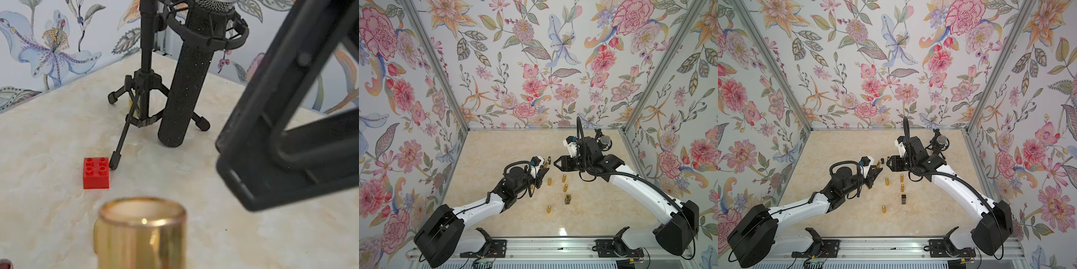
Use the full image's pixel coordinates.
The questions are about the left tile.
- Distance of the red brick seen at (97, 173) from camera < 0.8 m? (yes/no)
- yes
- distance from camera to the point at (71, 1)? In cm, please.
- 62.5 cm, roughly.
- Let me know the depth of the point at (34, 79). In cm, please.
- The point at (34, 79) sits about 61.4 cm away.
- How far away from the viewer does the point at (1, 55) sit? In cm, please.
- Depth: 54.5 cm.
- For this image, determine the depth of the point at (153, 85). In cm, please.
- About 50.1 cm.
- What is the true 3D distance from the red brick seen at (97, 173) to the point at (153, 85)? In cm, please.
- About 14.8 cm.
